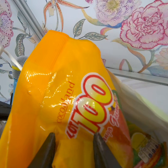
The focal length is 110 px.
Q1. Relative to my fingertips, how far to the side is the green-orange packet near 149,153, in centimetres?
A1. Right: 9.7 cm.

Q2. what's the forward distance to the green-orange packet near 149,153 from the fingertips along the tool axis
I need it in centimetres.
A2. 1.7 cm.

